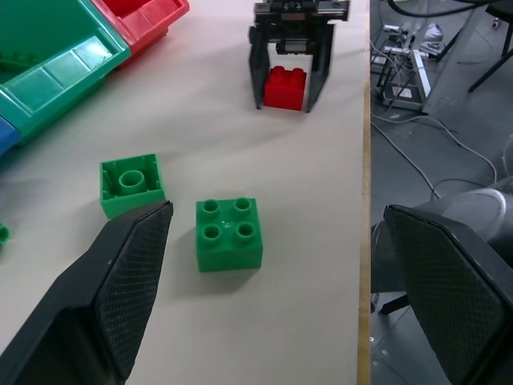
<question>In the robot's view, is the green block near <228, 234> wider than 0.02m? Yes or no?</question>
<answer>Yes.</answer>
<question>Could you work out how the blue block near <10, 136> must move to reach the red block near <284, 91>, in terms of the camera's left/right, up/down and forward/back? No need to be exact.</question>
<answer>Right by 0.16m, up by 0.05m, forward by 0.08m.</answer>
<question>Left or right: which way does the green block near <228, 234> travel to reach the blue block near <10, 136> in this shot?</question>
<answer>Left.</answer>
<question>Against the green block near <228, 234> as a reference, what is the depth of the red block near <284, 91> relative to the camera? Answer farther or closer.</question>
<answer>Farther.</answer>
